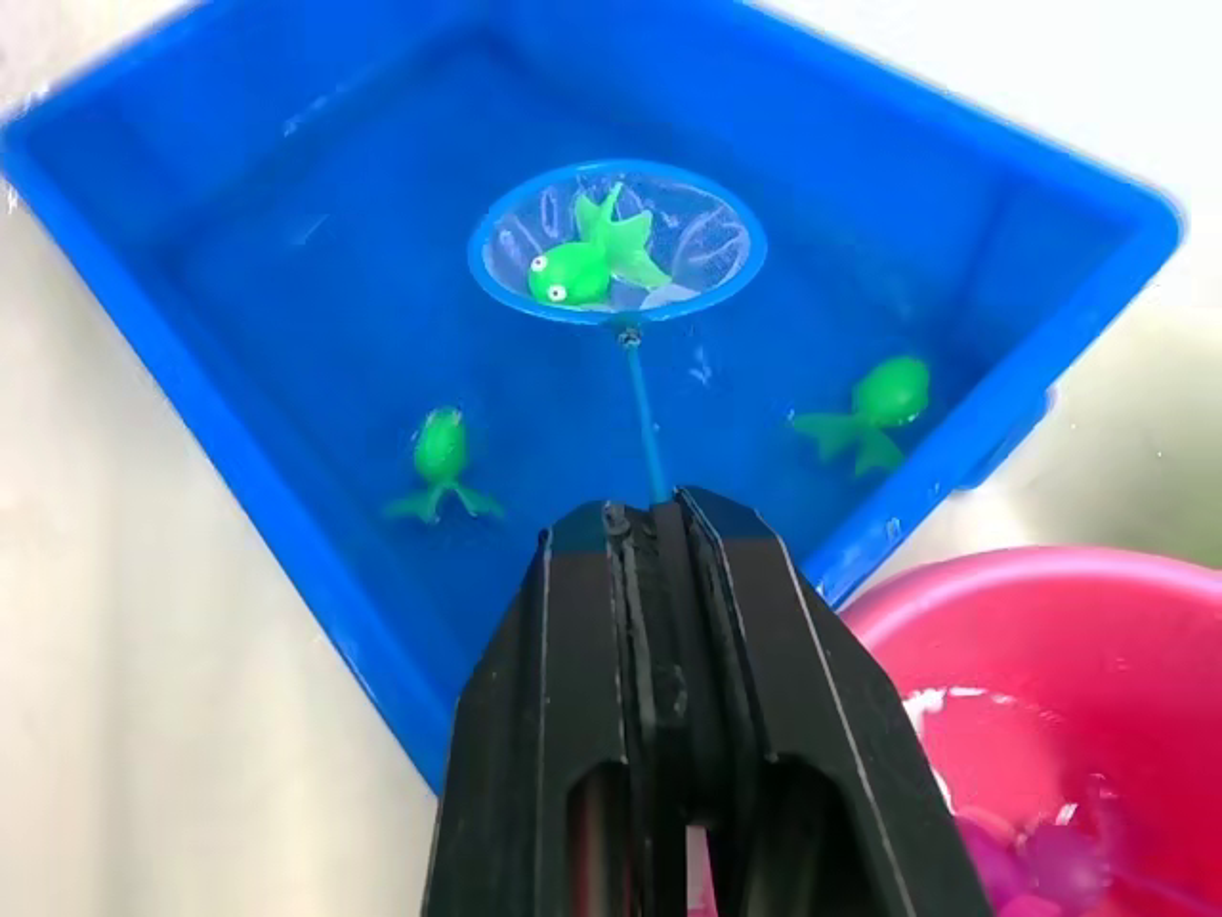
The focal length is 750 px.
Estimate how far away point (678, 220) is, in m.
0.20
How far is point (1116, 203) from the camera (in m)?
0.17
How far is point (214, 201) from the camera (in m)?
0.28
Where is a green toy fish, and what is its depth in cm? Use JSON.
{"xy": [569, 276], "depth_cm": 19.5}
